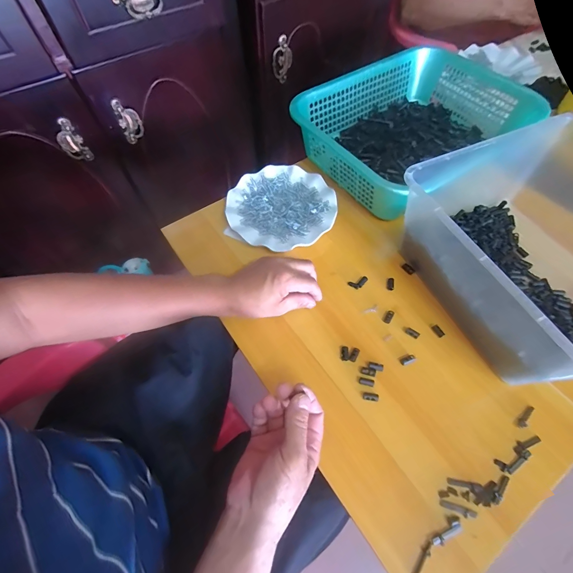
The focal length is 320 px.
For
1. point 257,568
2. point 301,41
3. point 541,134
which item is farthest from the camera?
point 301,41

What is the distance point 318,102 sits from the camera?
58.4 centimetres

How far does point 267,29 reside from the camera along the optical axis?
63.3 cm

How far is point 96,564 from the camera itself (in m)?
0.265

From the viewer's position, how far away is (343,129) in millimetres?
653

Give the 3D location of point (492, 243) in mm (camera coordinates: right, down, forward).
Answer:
(319, -66, 488)

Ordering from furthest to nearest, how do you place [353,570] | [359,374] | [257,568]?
[353,570], [359,374], [257,568]

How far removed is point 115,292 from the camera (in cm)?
36.1

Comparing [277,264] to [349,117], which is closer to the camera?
[277,264]

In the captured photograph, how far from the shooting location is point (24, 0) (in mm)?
457

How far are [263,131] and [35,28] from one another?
461 millimetres

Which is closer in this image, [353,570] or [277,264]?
[277,264]

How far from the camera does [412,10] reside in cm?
85.7

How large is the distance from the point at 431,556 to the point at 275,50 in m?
0.868

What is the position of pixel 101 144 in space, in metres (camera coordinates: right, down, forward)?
(-0.393, -0.300, 0.668)

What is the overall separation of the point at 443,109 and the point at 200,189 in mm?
619

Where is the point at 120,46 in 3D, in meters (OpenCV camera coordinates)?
(-0.284, -0.411, 0.539)

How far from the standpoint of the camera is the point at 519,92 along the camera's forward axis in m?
0.571

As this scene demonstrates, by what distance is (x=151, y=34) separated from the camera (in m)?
0.550

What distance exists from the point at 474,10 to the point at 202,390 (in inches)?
43.40

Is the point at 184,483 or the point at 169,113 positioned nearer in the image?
the point at 184,483

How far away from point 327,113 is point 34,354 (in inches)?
24.52

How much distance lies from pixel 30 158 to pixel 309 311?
58.3cm
